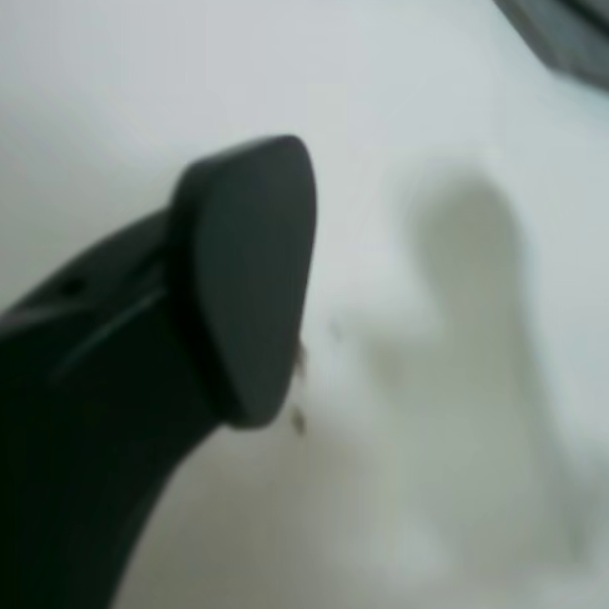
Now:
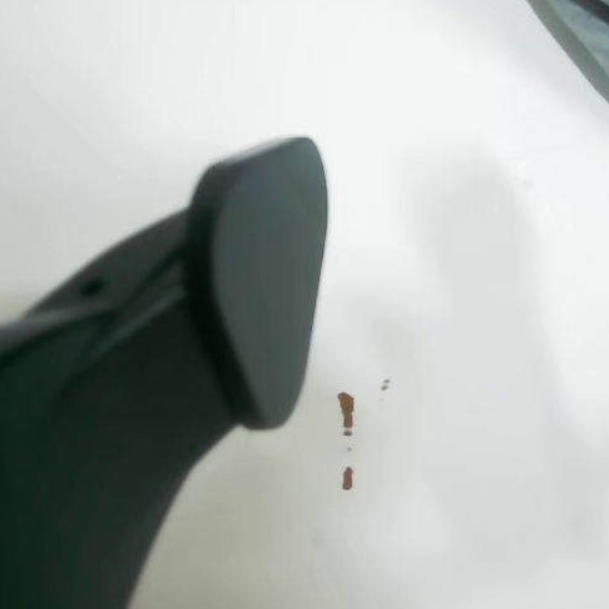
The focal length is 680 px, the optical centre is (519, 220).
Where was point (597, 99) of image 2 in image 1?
[531, 65]
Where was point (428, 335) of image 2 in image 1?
[364, 278]
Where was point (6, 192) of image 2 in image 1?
out of view
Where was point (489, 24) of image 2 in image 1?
out of view
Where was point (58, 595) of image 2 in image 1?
on the gripper
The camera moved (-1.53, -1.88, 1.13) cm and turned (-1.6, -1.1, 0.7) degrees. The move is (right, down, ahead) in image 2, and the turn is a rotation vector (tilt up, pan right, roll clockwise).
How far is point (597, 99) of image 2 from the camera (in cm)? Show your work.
Same point in image 1: (531, 65)
Lens distortion: small
Corrected for the turn = (531, 65) rotated by (1.6, 1.1, -0.7) degrees = (542, 45)
Shift in x = 542 - 597 = -55 px
Pixels from centre = 542 - 519 = 23 px
Depth = (focal length * move right - pixels from centre * move ahead) / shift = (680 * (-1.53) - 23 * 1.13) / (-55) = (-1040.4 - 25.99) / (-55) = -1066.39 / (-55) = 19.4 cm
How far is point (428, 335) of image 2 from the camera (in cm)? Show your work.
Same point in image 1: (364, 278)
Lens distortion: small
Corrected for the turn = (364, 278) rotated by (1.6, 1.1, -0.7) degrees = (379, 261)
Shift in y = 261 - 335 = -74 px
Pixels from centre = 261 - 220 = 41 px
Depth = (focal length * move down - pixels from centre * move ahead) / shift = (680 * (-1.88) - 41 * 1.13) / (-74) = (-1278.4 - 46.33) / (-74) = -1324.73 / (-74) = 17.9 cm
